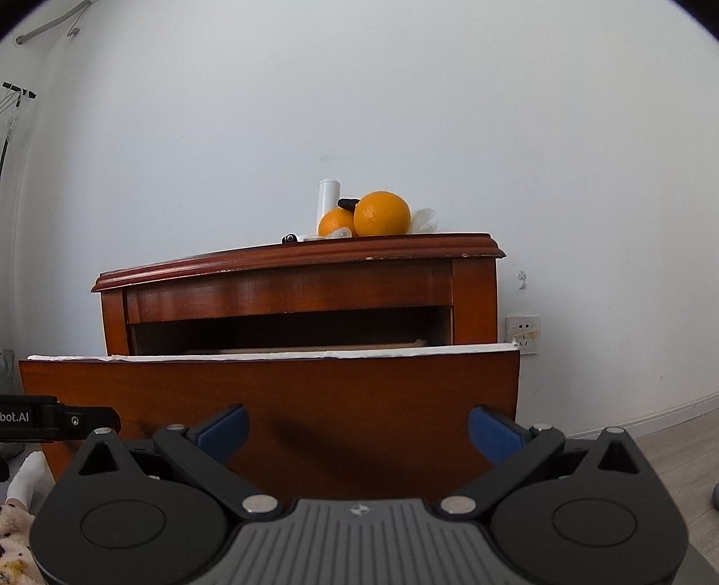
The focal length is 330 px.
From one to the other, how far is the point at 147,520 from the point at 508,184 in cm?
77.9

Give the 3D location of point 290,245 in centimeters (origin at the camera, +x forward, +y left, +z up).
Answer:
(29.5, 6.5, 7.1)

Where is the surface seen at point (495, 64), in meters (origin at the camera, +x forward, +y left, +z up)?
(0.599, -0.332, 0.643)

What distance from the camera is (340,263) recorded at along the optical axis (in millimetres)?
284

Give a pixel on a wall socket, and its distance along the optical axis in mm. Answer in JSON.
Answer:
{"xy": [524, 333], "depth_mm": 695}

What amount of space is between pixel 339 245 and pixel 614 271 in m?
0.743

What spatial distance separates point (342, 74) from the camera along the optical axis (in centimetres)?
63.0

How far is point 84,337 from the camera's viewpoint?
742 mm

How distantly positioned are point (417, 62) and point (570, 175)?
1.482ft

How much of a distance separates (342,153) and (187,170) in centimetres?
38.6

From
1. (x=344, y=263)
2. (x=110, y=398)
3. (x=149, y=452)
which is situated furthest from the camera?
(x=344, y=263)

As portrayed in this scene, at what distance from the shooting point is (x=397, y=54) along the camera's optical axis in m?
0.613

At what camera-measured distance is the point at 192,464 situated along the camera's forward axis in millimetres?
69

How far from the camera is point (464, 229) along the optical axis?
26.19 inches

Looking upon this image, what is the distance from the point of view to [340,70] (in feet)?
2.062

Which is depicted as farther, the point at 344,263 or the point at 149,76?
the point at 149,76

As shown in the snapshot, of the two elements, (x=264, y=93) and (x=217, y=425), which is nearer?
(x=217, y=425)

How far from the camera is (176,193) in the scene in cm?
68.5
